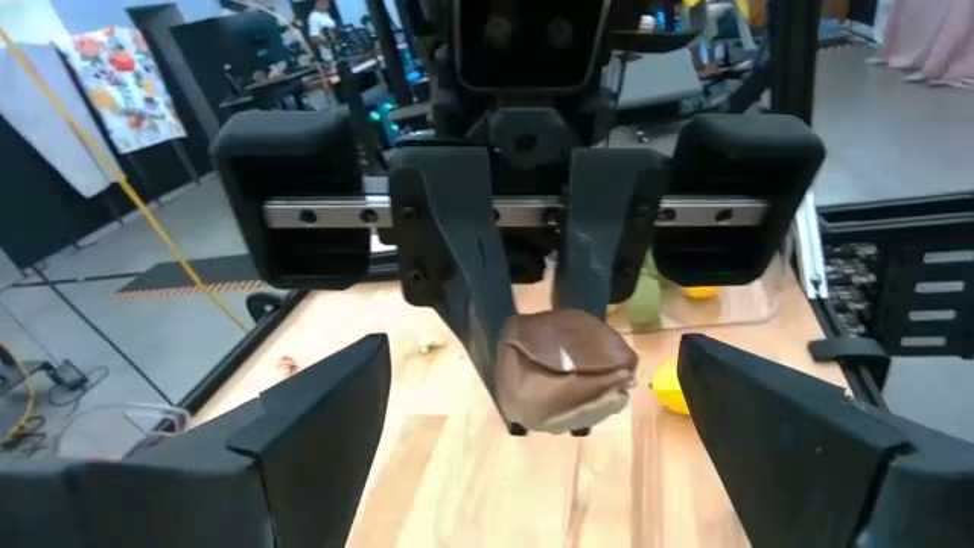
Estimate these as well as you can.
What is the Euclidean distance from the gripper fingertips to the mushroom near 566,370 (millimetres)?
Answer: 21 millimeters
